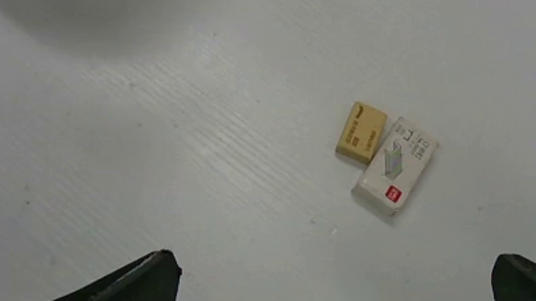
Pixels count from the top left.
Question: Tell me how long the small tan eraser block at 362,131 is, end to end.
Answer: In the real world, the longest dimension of the small tan eraser block at 362,131 is about 3.5 centimetres.

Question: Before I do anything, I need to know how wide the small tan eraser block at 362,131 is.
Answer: Side to side, the width of the small tan eraser block at 362,131 is about 2.2 centimetres.

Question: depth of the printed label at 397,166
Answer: The image puts the printed label at 397,166 at a depth of 32.1 centimetres.

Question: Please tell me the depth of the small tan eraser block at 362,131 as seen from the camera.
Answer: The scene depth at the small tan eraser block at 362,131 is 32.5 centimetres.

